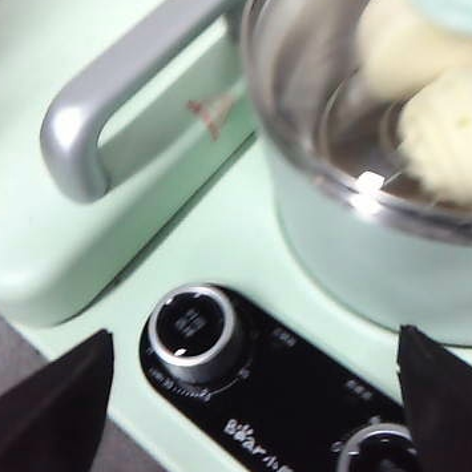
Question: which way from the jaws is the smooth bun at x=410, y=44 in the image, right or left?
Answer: Right

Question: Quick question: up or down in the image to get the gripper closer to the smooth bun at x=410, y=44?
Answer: Up

